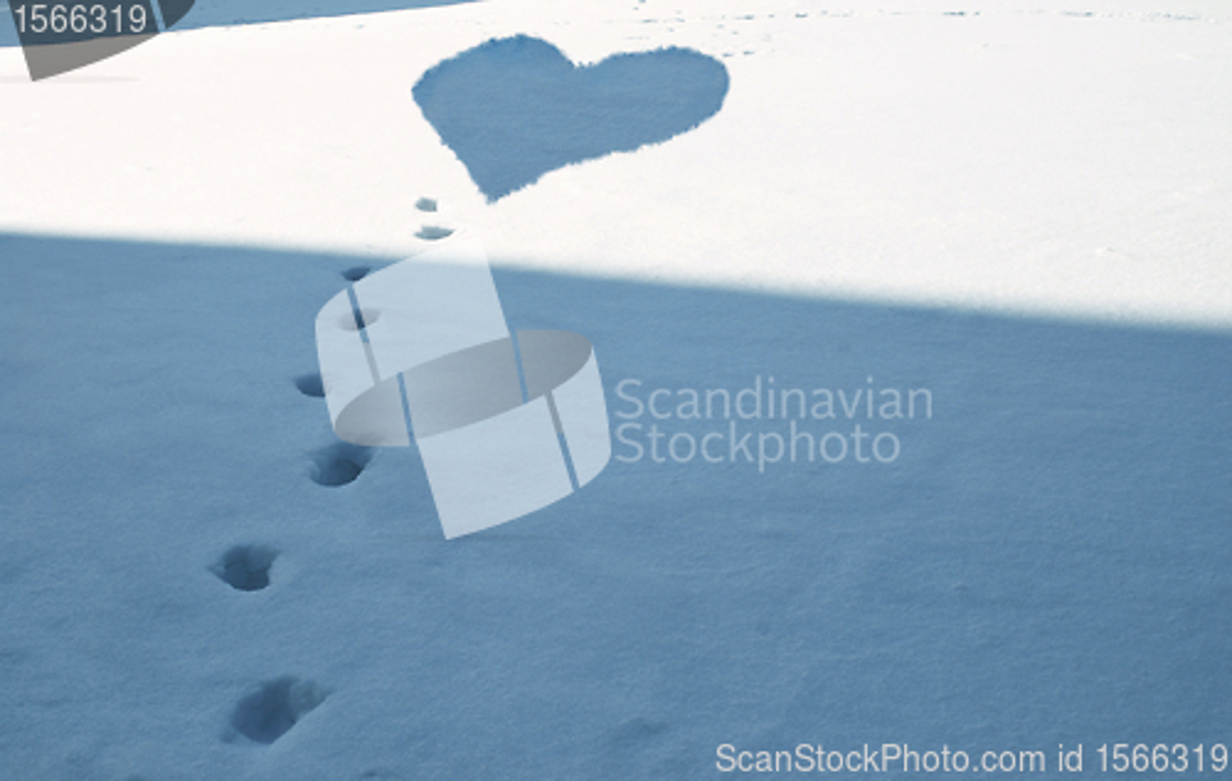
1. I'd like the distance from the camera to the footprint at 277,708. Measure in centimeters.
Estimated at 328.4 centimeters.
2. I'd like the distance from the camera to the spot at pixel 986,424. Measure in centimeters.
Estimated at 415.5 centimeters.
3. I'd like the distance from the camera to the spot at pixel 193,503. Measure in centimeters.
Estimated at 386.9 centimeters.
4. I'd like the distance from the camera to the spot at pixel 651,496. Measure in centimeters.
Estimated at 390.1 centimeters.
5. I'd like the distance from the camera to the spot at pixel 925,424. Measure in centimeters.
Estimated at 417.8 centimeters.
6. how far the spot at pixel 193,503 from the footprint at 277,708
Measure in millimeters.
That's roughly 875 millimeters.
